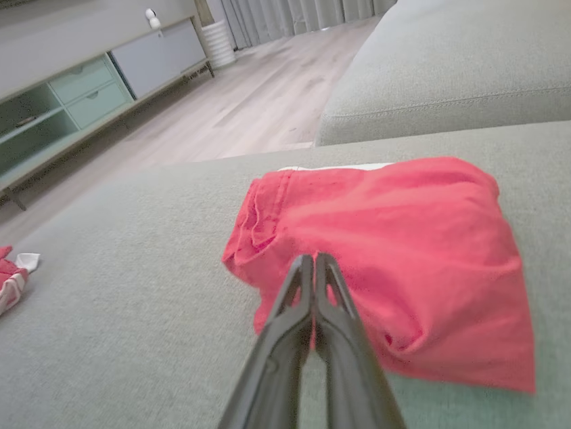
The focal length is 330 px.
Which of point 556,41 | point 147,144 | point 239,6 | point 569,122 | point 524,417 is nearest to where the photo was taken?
point 524,417

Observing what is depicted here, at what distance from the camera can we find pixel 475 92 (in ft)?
1.66

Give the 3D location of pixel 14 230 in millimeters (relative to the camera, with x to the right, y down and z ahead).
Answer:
(-1285, 75, 1641)

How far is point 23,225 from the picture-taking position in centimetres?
166.2

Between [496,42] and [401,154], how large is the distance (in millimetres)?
415

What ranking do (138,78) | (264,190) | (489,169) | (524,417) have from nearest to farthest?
(524,417), (264,190), (489,169), (138,78)

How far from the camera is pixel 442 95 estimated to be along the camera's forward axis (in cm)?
52.9

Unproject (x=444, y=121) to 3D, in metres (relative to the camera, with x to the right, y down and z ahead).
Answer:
(0.256, -0.149, 0.526)

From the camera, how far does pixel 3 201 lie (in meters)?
2.03

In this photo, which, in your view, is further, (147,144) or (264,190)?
(147,144)

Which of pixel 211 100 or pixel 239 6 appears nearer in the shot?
pixel 211 100

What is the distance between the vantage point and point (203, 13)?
3.30 m

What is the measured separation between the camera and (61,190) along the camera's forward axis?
1.89 metres

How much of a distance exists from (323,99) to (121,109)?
1.39 m

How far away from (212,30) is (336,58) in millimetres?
1461

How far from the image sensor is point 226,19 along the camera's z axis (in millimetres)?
3927

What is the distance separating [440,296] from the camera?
0.14 m

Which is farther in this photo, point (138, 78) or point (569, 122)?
point (138, 78)

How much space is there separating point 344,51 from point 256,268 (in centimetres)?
262.7

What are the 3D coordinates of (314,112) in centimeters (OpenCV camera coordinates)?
(14.3, -49.9, 166.5)

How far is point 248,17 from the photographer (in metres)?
3.83

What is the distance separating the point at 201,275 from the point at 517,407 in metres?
0.23

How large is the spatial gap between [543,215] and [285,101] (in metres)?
1.86
